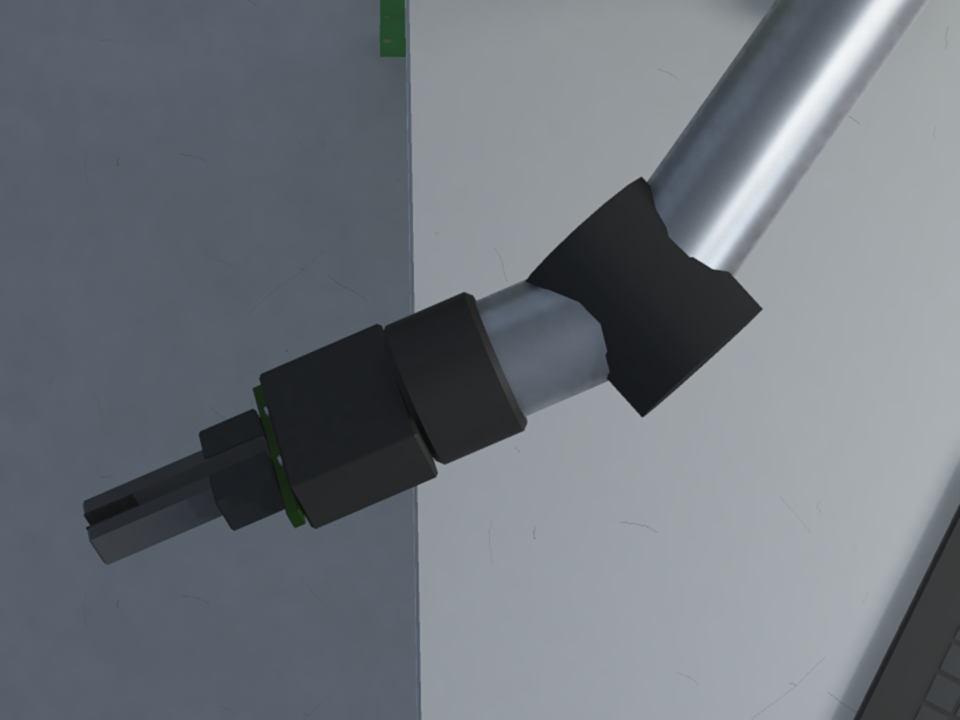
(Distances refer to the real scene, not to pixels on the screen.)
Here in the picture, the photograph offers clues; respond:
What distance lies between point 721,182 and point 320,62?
1.18 m

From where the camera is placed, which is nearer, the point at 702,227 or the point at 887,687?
the point at 702,227

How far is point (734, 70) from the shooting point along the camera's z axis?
1195 millimetres

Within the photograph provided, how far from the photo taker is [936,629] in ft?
4.88

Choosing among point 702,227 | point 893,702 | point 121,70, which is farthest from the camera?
point 121,70

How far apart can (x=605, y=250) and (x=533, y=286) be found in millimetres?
41

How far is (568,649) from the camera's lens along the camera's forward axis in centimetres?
148.9

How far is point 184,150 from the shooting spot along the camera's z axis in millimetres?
2300

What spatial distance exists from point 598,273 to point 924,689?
1.415ft

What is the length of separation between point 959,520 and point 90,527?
0.53 m

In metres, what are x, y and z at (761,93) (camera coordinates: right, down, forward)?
(0.125, -0.118, 1.181)

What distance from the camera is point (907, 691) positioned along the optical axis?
4.859 ft

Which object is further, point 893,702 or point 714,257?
point 893,702

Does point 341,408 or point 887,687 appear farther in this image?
point 887,687

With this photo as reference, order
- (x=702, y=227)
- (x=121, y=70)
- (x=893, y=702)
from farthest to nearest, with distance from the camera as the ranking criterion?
(x=121, y=70) > (x=893, y=702) > (x=702, y=227)

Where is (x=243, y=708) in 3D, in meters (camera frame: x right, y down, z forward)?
(-0.198, 0.292, 2.232)

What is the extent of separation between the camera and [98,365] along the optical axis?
89.35 inches

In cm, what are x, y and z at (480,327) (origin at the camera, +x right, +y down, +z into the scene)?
(0.0, -1.4, 117.5)

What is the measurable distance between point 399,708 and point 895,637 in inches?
32.19

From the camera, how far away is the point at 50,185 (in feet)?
7.51

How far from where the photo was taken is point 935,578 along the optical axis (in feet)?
4.89

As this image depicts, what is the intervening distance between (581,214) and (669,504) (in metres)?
0.17

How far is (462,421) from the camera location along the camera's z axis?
1.18m
